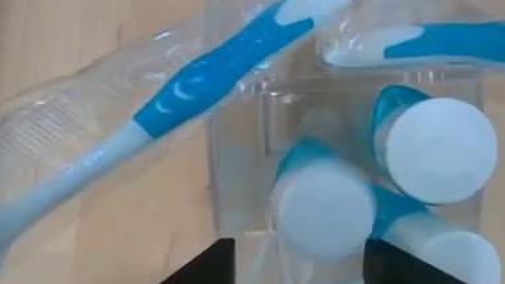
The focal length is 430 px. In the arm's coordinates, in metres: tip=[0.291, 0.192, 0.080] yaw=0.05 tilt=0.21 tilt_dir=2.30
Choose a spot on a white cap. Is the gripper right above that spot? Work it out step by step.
White cap: pixel (439, 139)
Going straight down, the gripper lands at: (297, 252)
Offset right in the image ≈ 0.032 m
Offset up in the image ≈ 0.030 m
Image right, in the arm's axes = (cos(yaw), sin(yaw)) = (cos(0.05), sin(0.05)) = (0.999, 0.050)
Image up, in the arm's axes = (-sin(yaw), cos(yaw)) = (-0.050, 0.999)
Move = offset right × image right + offset up × image up = 0.032 × (0.999, 0.050) + 0.030 × (-0.050, 0.999) = (0.030, 0.032) m
Goal = tip + move = (0.291, 0.192) + (0.030, 0.032) = (0.321, 0.224) m
Distance to move = √(0.030² + 0.032²) = 0.044 m
Lined up (within 0.02 m)? 0.044 ≥ 0.02, so no
